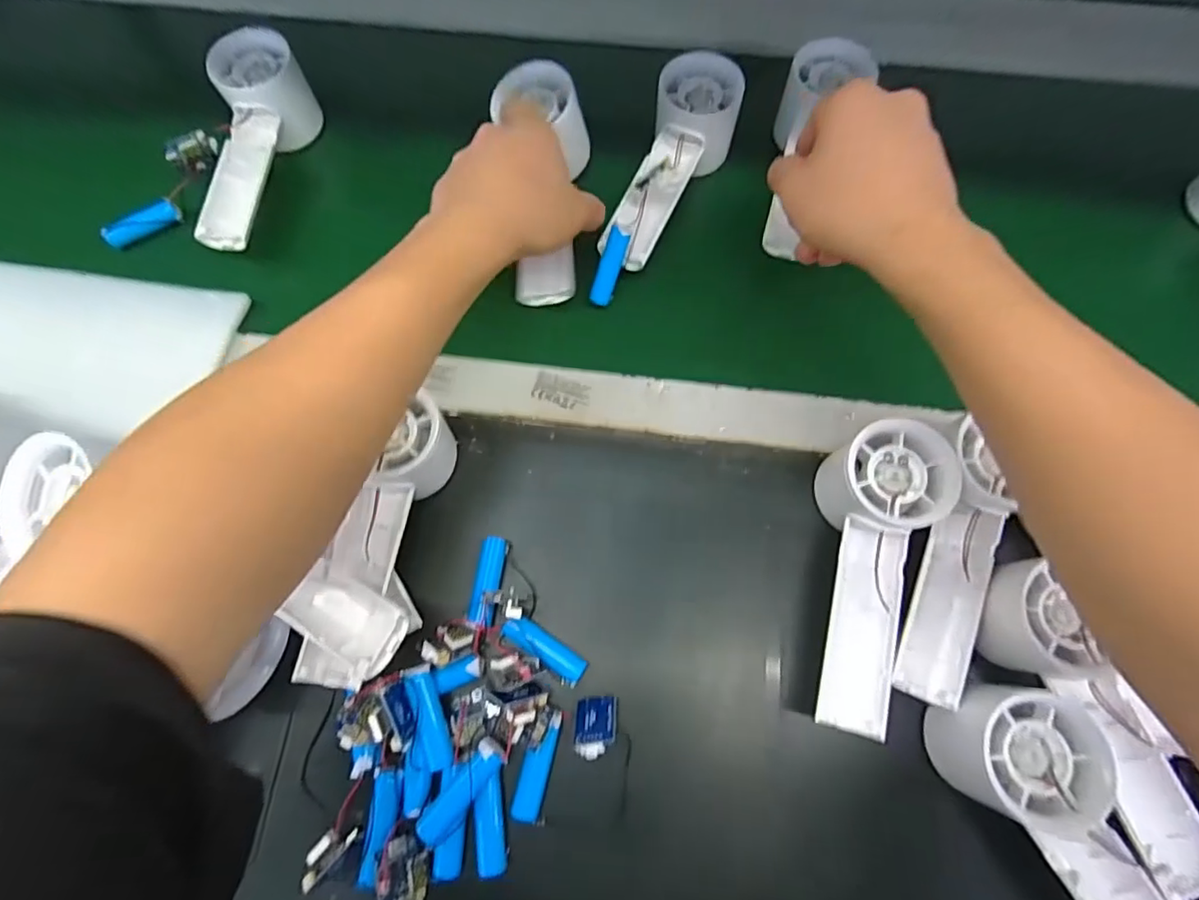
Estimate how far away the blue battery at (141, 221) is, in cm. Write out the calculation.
Edge pixels: (104, 242), (178, 207)
Physical span ≈ 5.9 cm
Span in the image = √((178 - 104)² + (242 - 207)²) = 82 px
Focal length ≈ 570 px
Distance from the camera = focal length · physical span / span in the image = 570 · 5.9 / 82 = 41.0 cm
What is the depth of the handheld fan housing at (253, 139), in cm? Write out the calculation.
Edge pixels: (255, 26), (239, 252)
Physical span ≈ 16.1 cm
Span in the image = √((255 - 239)² + (252 - 26)²) = 227 px
Distance from the camera = focal length · physical span / span in the image = 570 · 16.1 / 227 = 40.4 cm
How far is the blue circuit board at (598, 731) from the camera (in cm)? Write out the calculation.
Edge pixels: (597, 696), (594, 760)
Physical span ≈ 3.3 cm
Span in the image = √((597 - 594)² + (760 - 696)²) = 64 px
Distance from the camera = focal length · physical span / span in the image = 570 · 3.3 / 64 = 29.4 cm
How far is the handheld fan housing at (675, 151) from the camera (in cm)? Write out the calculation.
Edge pixels: (708, 51), (634, 273)
Physical span ≈ 15.9 cm
Span in the image = √((708 - 634)² + (273 - 51)²) = 234 px
Distance from the camera = focal length · physical span / span in the image = 570 · 15.9 / 234 = 38.7 cm
